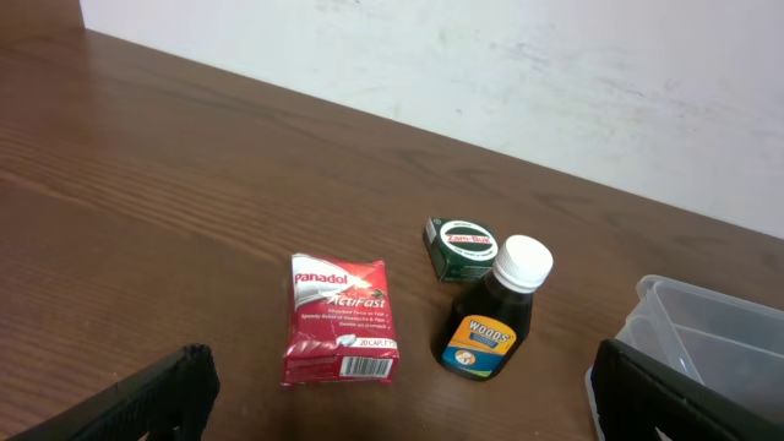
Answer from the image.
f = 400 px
Prompt: How far should I advance the hand so its fingertips are level with the small green box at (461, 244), in millimeters?
Response: Ignoring sideways offset, the small green box is ahead of the fingertips along the gripper's axis by 243 mm.

Prompt: Estimate the left/right move needed to align the gripper with the red Panadol pack. In millimeters, please.
Response: The side-to-side move that centers the gripper on the red Panadol pack is 32 mm left.

Prompt: Checking alignment with the container at (708, 332): does the arm go left or right?
Response: In the photo, the container at (708, 332) is found to the right of the gripper.

Prompt: How far away from the viewer does the container at (708, 332) sit, in millimeters?
Response: Measured from the camera, the container at (708, 332) is 265 mm away.

Prompt: Is the small green box on the gripper's right or left side?
Response: For alignment with the small green box, the direction of travel is right.

